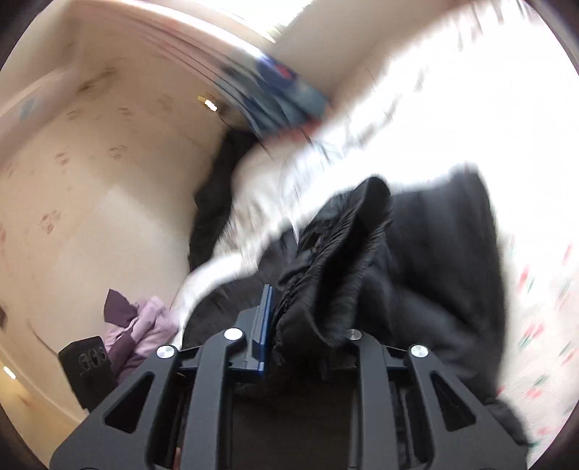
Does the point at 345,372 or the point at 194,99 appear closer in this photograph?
the point at 345,372

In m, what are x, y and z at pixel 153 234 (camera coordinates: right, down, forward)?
(-0.613, -0.011, 0.892)

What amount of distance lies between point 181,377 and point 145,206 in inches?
43.06

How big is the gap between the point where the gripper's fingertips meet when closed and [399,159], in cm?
38.8

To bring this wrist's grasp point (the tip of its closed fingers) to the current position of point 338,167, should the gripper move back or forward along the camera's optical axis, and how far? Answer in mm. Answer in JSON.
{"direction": "forward", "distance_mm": 459}

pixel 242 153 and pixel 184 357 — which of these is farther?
pixel 242 153

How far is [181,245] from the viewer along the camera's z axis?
3.138 feet

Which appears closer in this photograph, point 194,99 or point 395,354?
point 395,354

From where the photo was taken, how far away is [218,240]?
2.768 feet

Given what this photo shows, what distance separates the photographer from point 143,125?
106.9cm

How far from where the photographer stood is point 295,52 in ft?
2.33

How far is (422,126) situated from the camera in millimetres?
363

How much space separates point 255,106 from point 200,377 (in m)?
1.03

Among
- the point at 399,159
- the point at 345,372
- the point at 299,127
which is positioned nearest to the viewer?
the point at 345,372

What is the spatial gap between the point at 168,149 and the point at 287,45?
0.89 m

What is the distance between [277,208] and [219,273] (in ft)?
0.93

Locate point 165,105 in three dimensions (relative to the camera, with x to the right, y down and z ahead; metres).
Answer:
(-0.784, -0.851, 1.091)

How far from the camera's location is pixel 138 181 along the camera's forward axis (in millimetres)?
942

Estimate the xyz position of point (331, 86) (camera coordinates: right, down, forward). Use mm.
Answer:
(191, -656, 795)

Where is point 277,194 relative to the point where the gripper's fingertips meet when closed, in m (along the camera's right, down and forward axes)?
(-0.036, -0.186, 0.640)

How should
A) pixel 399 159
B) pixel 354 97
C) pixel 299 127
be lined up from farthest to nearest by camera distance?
pixel 299 127
pixel 354 97
pixel 399 159

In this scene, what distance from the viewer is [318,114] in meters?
0.83

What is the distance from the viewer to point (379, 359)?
66 mm

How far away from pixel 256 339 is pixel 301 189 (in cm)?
64.7

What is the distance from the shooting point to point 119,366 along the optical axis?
36.6 centimetres

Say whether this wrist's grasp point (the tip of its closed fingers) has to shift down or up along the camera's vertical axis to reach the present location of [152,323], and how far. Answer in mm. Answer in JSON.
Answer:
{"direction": "down", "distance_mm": 196}

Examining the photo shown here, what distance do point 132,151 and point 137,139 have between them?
0.11 metres
